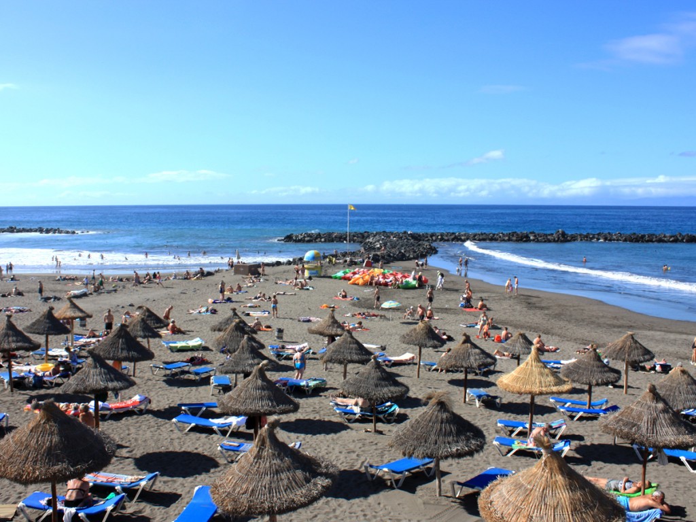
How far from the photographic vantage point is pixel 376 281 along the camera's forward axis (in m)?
35.6

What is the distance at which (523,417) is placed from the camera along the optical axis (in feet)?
45.6

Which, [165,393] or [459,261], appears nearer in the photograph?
[165,393]

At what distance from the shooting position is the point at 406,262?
52375mm

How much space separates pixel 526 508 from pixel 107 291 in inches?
1259

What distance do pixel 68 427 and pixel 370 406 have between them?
705 cm

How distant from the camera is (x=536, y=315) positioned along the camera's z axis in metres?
27.5

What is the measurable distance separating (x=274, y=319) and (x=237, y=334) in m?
8.35

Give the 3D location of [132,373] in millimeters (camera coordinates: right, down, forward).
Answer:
(-6500, 3399, 16969)

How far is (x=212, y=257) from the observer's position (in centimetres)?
5856

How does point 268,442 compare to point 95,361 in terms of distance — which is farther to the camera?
point 95,361

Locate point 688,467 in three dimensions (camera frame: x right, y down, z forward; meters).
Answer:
(6.52, 3.96, 10.73)

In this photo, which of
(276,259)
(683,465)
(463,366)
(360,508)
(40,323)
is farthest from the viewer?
(276,259)

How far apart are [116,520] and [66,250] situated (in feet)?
208

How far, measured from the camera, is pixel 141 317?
18.3 m

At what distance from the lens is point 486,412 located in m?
14.1

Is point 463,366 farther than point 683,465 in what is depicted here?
Yes

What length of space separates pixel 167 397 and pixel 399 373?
22.5 feet

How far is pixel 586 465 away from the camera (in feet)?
36.3

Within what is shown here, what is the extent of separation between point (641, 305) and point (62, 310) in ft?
93.3

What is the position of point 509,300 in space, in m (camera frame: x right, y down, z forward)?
(9.06, 2.19, 31.53)

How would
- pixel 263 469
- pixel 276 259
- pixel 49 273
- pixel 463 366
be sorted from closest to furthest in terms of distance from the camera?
1. pixel 263 469
2. pixel 463 366
3. pixel 49 273
4. pixel 276 259

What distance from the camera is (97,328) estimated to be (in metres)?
23.7
